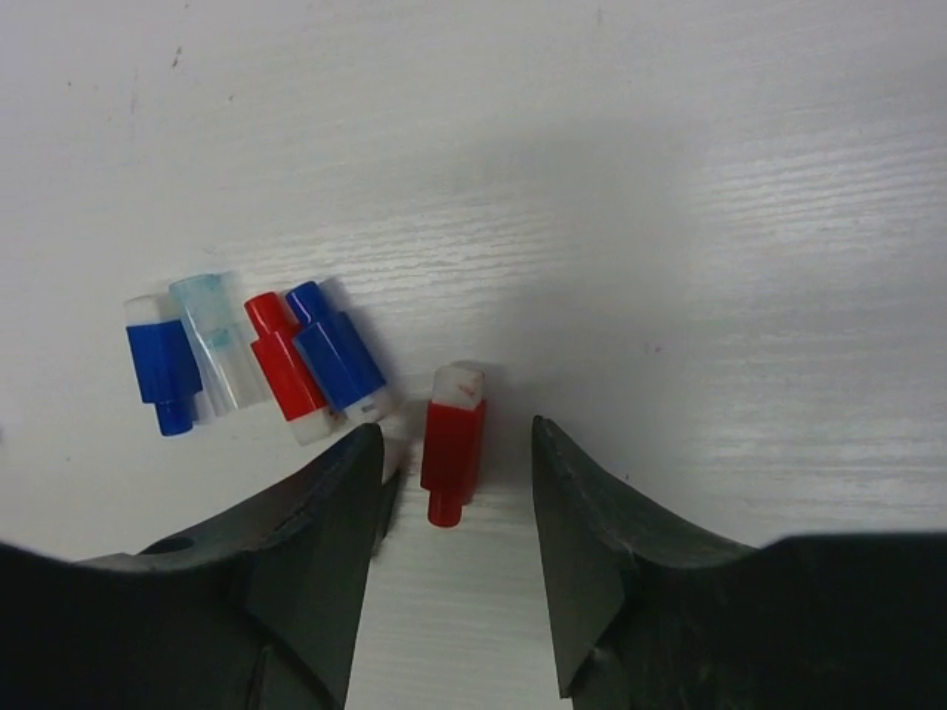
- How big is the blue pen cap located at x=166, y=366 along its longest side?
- Roughly 40 mm.
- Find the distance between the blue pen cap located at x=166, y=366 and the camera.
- It's roughly 163 mm from the lens.
